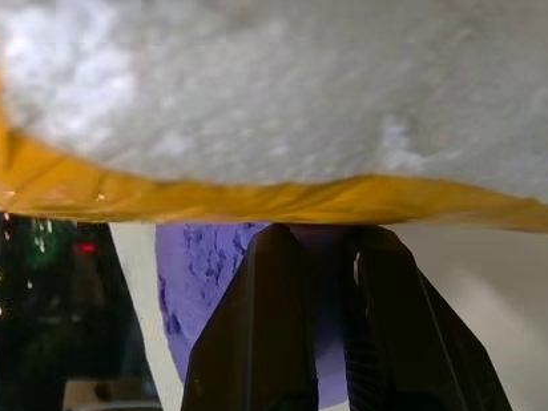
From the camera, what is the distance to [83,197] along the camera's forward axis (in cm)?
6.4

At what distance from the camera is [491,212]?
7.1 cm

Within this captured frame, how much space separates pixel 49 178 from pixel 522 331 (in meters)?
0.100

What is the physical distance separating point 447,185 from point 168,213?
3.4 centimetres

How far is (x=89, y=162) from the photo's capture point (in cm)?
6.1

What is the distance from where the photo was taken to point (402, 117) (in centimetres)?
6.0

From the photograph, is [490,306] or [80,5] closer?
[80,5]

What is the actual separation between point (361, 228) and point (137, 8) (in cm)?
4.5

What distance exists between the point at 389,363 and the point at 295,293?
0.015 meters

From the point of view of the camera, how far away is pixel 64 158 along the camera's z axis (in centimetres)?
6.1

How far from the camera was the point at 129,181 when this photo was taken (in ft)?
0.203

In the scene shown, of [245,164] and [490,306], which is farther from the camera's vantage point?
[490,306]

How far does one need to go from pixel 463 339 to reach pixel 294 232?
0.029 metres

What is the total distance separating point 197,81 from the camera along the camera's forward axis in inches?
2.43

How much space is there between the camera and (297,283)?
7.1cm

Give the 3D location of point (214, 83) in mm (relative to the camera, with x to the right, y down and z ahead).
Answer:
(-7, -14, 62)

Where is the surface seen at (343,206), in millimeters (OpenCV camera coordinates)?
(9, 0, 67)

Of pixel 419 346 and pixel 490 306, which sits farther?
pixel 490 306

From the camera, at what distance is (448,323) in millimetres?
68

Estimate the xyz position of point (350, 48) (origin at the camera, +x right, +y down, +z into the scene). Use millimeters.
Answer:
(9, -19, 62)

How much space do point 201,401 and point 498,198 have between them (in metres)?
0.044
